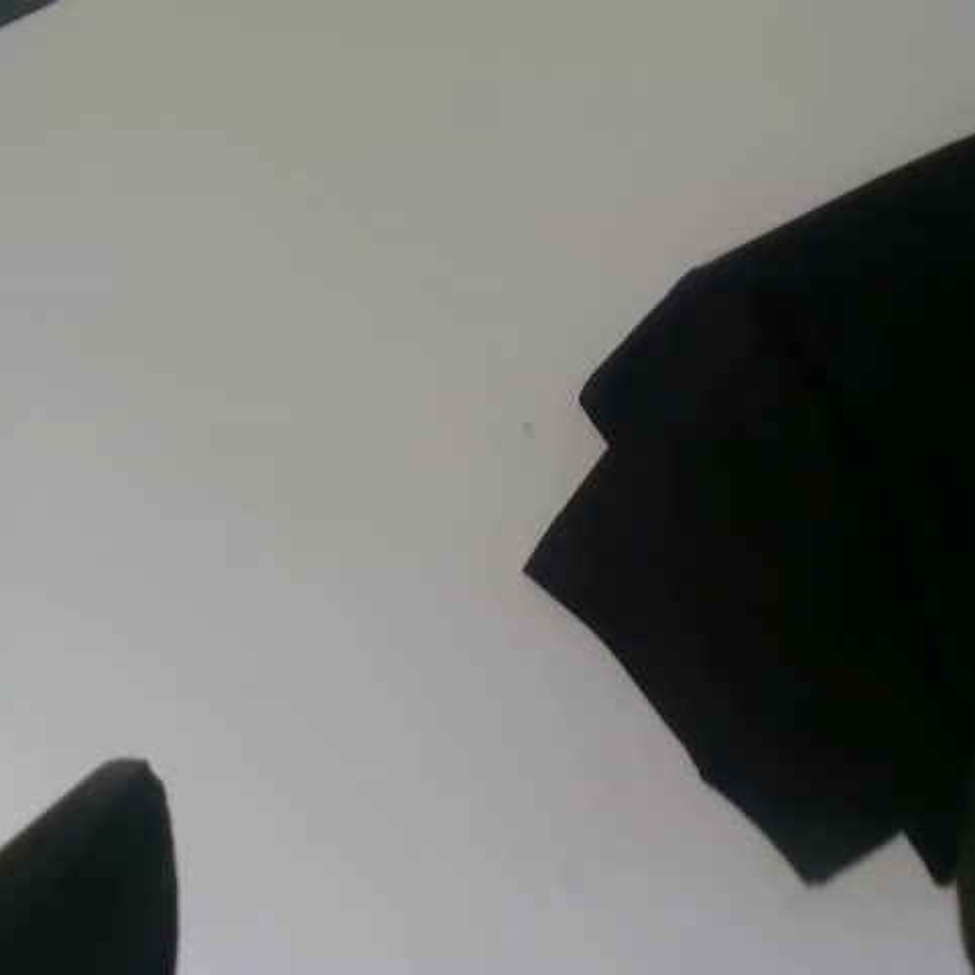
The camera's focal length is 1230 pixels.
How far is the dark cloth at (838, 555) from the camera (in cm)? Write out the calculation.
Real span ≈ 18.3 cm
Edges: (838, 200), (838, 868)
Span in the image = 868 - 200 = 668 px
Distance from the camera = focal length · real span / span in the image = 1230 · 18.3 / 668 = 33.7 cm
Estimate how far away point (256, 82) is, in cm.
37.2
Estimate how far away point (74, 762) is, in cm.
35.6
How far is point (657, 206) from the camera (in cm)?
35.9
